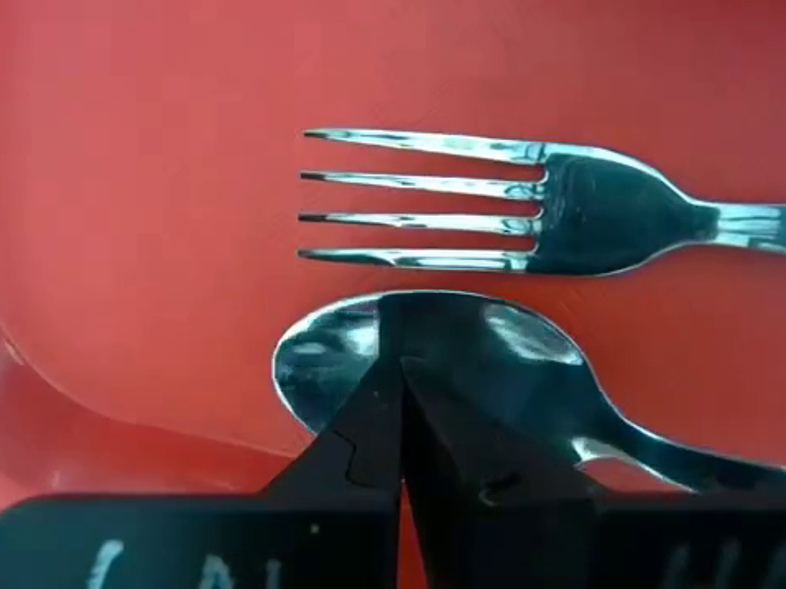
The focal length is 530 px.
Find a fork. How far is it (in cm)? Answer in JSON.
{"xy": [615, 217], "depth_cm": 10.1}
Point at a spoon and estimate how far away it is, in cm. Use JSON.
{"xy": [505, 356], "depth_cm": 10.9}
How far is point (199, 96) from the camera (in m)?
0.118
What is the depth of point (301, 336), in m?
0.119
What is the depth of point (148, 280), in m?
0.129
